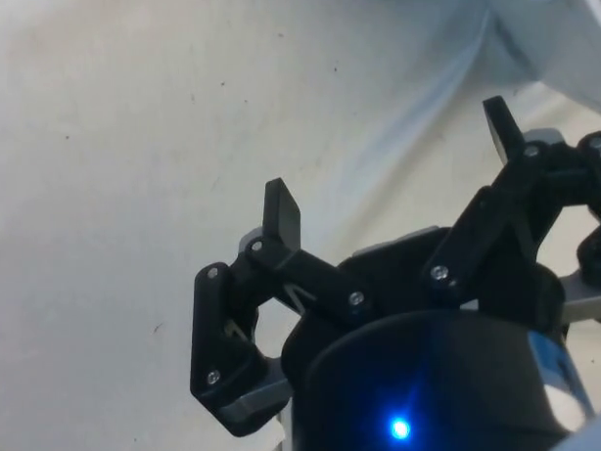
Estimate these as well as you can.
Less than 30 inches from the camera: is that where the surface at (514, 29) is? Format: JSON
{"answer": true}
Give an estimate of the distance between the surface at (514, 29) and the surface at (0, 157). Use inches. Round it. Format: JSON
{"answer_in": 18}
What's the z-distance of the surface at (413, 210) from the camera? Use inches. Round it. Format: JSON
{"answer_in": 24}
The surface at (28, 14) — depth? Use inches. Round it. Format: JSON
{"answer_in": 19}
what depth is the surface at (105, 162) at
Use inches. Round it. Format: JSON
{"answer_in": 22}
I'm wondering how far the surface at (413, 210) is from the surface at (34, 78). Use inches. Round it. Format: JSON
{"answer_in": 15}
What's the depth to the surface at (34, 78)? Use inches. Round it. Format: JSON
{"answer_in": 20}
